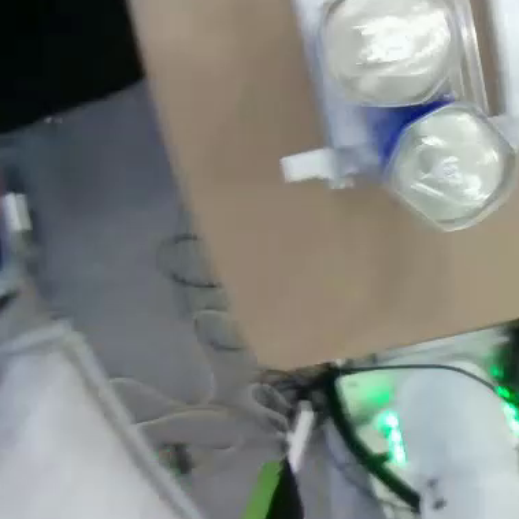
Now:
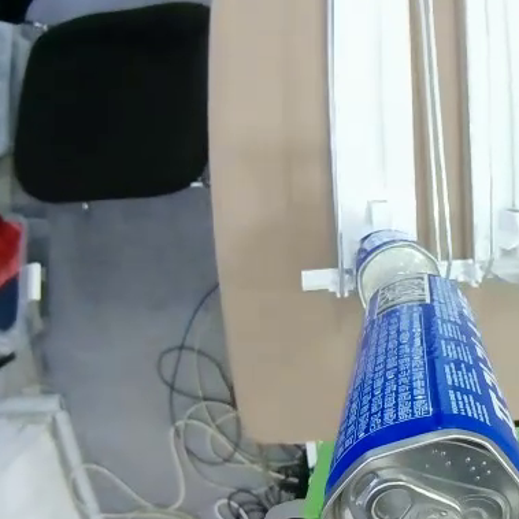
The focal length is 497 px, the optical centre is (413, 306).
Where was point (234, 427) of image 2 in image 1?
hidden
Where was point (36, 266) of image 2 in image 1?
[13, 196]
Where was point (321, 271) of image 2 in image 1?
[307, 155]
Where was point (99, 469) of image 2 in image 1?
[125, 380]
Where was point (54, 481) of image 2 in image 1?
[80, 405]
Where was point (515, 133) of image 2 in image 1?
out of view
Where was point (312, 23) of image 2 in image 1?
out of view
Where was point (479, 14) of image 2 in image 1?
out of view
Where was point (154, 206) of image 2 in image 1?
[125, 99]
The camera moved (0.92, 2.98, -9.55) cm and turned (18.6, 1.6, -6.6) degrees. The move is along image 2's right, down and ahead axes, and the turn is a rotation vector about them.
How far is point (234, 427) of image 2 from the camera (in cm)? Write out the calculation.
Match in image 1: hidden, so can't triangulate
Depth by eye ~ 140.5 cm
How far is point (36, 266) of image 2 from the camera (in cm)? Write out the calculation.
Match in image 1: (13, 196)
Lens distortion: too large to triangulate
Depth by eye ~ 110.9 cm
